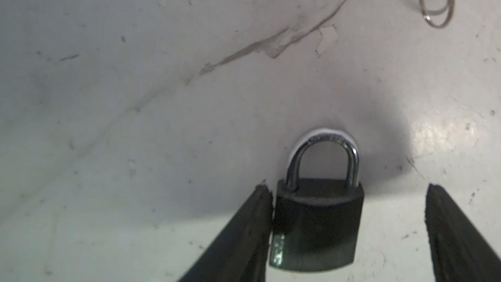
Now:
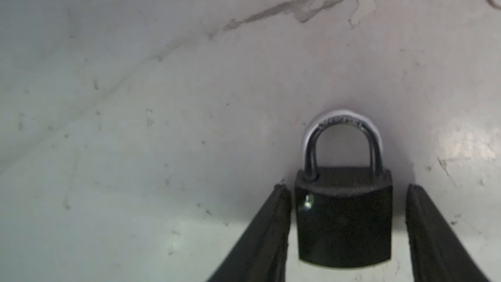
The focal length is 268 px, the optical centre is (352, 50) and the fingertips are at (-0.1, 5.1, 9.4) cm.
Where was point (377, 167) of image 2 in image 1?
[352, 178]
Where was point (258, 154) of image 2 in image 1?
[243, 181]
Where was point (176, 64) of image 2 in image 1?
[155, 112]
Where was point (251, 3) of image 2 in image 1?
[224, 47]
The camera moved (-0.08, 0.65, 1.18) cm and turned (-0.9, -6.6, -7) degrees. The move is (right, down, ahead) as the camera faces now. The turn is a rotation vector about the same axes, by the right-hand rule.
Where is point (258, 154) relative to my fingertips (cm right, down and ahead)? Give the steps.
Match in image 1: (243, 181)
Lens distortion: small
Corrected for the turn = (243, 181) rotated by (0.9, 6.6, 7) degrees = (264, 159)
Disparity in x = 264 - 258 = 6 px, too small to triangulate
Estimated depth ≈ 9.4 cm
Right of the camera ≈ -3.3 cm
Down from the camera ≈ 3.4 cm
Offset = (right, down, depth) - fingertips = (-3.3, 3.4, 9.4) - (-0.1, 5.1, 9.4) = (-3.2, -1.7, 0.0) cm
Between the fingers? maybe
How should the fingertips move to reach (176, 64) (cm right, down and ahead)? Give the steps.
Match in image 1: (155, 112)
Lens distortion: small
Corrected for the turn = (155, 112) rotated by (0.9, 6.6, 7) degrees = (194, 82)
Disparity in x = 194 - 176 = 18 px
Pixels from centre = 194 - 352 = -158 px
Depth = (focal length × move right - pixels from centre × move ahead) / disparity = (268 × (-0.08) - (-158) × 1.18) / 18 = (-21.44 - (-186.44)) / 18 = 165 / 18 = 9.2 cm
Right of the camera = (x - centre x) × depth / focal length = (176 - 352) × 9.2 / 268 = -6.0 cm
Down from the camera = (y - centre y) × depth / focal length = (64 - 50) × 9.2 / 268 = 0.5 cm
Offset = (right, down, depth) - fingertips = (-6.0, 0.5, 9.2) - (-0.1, 5.1, 9.4) = (-5.9, -4.6, -0.2) cm
Between the fingers? no
